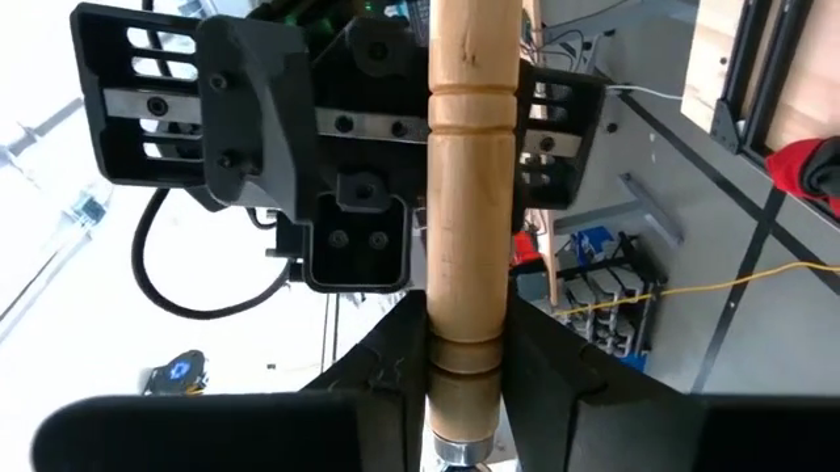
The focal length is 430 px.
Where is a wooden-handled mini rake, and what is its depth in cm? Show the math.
Pixel: (469, 223)
Edges: (427, 230), (511, 233)
Span in the image = √((511 − 427)² + (233 − 230)²) = 84 px
Actual span ≈ 1.7 cm
Depth = focal length × actual span / span in the image = 430 × 1.7 / 84 = 8.7 cm
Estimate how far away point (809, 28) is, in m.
0.458
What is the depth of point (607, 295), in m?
2.755
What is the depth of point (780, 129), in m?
0.525
